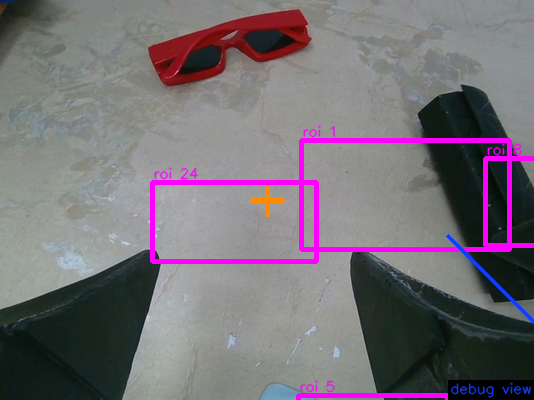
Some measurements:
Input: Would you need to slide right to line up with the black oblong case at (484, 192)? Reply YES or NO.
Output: YES
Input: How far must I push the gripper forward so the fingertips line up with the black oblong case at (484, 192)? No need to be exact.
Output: The black oblong case at (484, 192): 78 millimeters.
